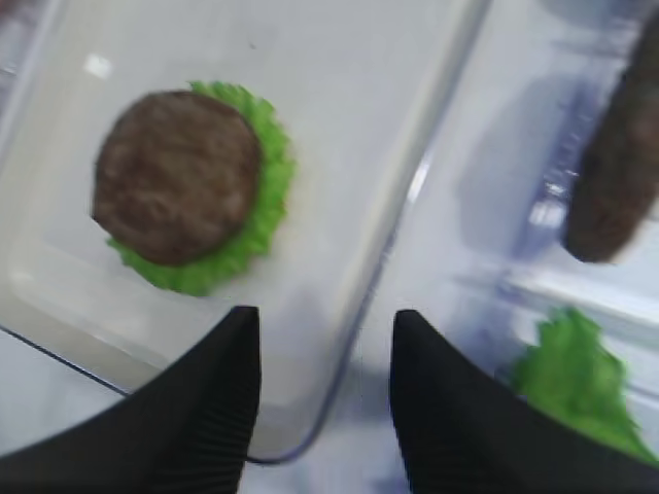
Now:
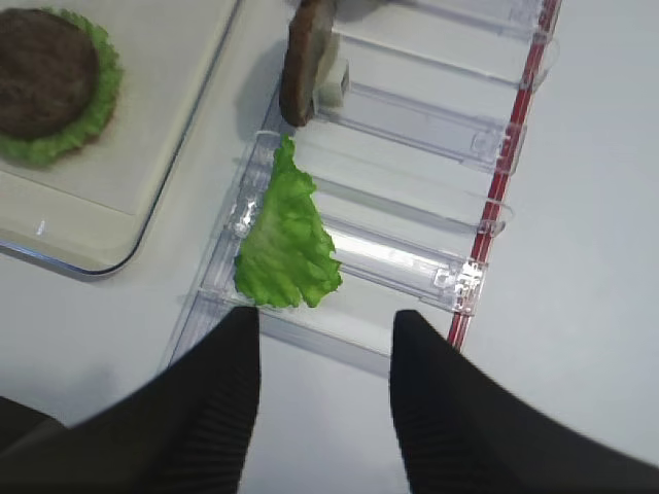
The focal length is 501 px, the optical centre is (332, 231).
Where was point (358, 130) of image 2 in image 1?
out of view
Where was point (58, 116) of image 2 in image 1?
[211, 240]
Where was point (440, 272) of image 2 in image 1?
out of view
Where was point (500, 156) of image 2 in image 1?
out of view
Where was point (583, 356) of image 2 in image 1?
out of view
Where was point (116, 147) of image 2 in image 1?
[289, 262]
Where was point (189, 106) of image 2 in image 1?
[385, 195]
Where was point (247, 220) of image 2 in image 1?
hidden
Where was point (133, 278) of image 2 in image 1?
[324, 456]
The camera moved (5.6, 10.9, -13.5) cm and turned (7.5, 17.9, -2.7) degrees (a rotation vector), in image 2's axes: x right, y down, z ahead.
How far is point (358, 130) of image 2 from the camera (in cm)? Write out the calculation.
Same point in image 1: out of view, so can't triangulate
Depth ≈ 38.1 cm
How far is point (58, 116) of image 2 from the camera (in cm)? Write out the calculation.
Same point in image 1: (211, 240)
Lens distortion: small
Corrected for the turn = (211, 240) rotated by (-7.5, -17.9, 2.7) degrees = (20, 302)
Parallax in y = 302 − 116 = 186 px
Pixels from centre = 302 − 231 = 71 px
Depth = (focal length × move down − pixels from centre × move ahead) / parallax = (501 × 10.9 − 71 × (-13.5)) / 186 = (5460.9 − (-958.5)) / 186 = 6419.4 / 186 = 34.5 cm
